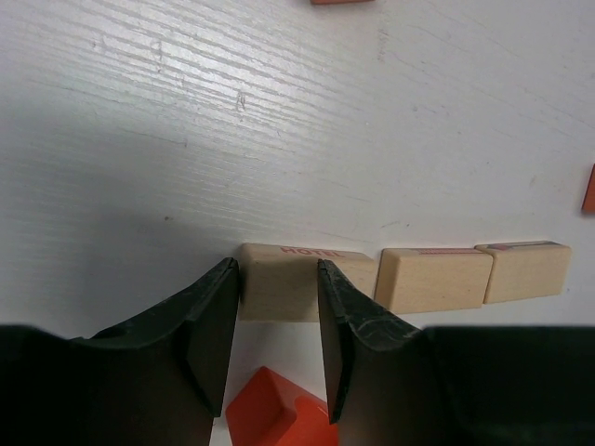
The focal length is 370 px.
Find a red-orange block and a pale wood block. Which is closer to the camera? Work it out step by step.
Red-orange block: pixel (273, 413), depth: about 14.9 cm
Pale wood block: pixel (530, 268), depth: about 19.7 cm
Depths: 14.9 < 19.7
Closer: red-orange block
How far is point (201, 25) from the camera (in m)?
0.126
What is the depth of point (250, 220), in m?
0.151
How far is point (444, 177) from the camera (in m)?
0.179
